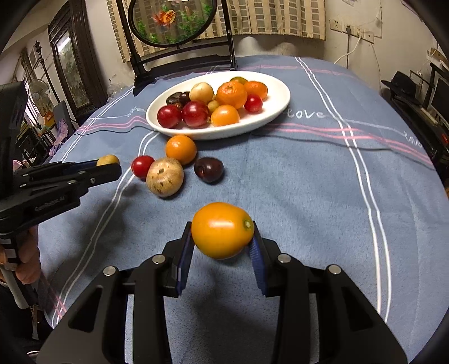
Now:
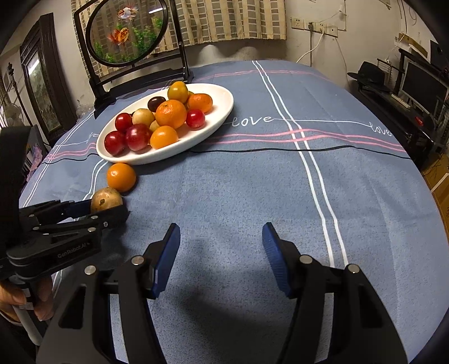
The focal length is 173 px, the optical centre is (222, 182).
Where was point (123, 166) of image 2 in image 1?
[185, 138]
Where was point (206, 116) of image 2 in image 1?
[263, 103]
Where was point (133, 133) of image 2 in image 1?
[192, 109]
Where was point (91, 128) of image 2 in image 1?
[132, 104]
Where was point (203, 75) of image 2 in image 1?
[248, 65]
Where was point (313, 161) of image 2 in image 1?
[360, 158]
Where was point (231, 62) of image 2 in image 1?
[274, 56]
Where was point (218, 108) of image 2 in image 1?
[271, 98]
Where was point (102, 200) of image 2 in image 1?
[161, 170]
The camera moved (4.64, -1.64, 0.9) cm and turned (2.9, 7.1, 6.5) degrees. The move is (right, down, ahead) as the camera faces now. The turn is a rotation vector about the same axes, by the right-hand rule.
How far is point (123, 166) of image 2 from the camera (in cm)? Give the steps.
Same point in image 1: (185, 138)
Lens distortion: too large to triangulate
Depth ≈ 18.5 cm
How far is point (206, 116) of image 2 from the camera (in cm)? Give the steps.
Same point in image 1: (263, 103)
Lens distortion: too large to triangulate
Depth ≈ 28.1 cm
